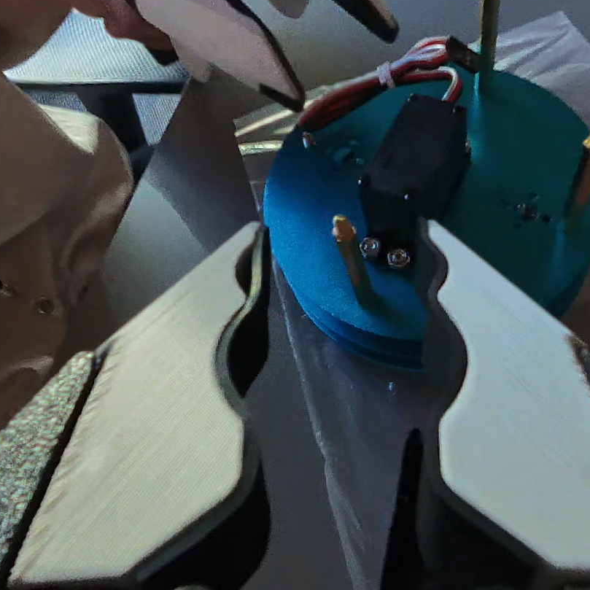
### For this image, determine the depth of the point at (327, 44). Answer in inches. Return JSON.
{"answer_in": 12.3}

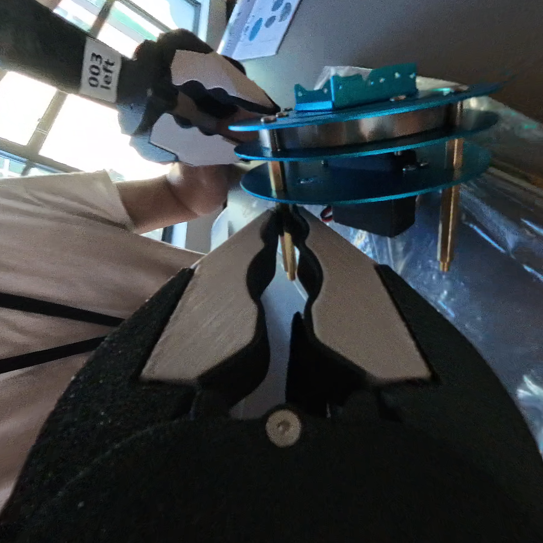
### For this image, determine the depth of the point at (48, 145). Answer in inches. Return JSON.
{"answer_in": 75.2}

